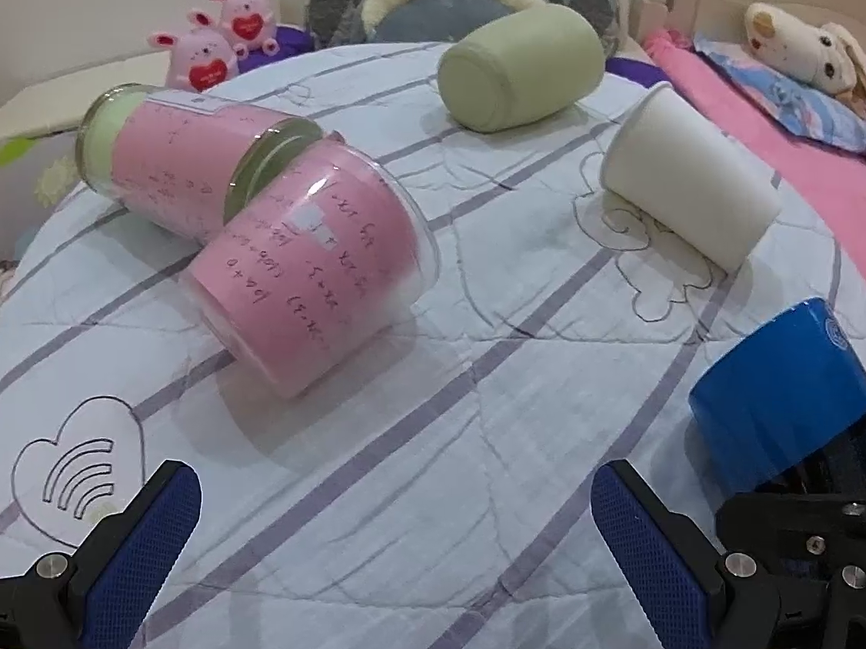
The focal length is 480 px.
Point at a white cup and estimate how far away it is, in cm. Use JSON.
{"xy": [670, 161], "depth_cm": 18.8}
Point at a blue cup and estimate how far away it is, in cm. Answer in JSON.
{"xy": [789, 414], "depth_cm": 10.0}
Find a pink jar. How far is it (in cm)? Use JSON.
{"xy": [332, 251], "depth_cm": 13.8}
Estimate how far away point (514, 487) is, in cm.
14.6
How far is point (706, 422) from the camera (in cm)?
13.3
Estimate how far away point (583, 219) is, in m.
0.229
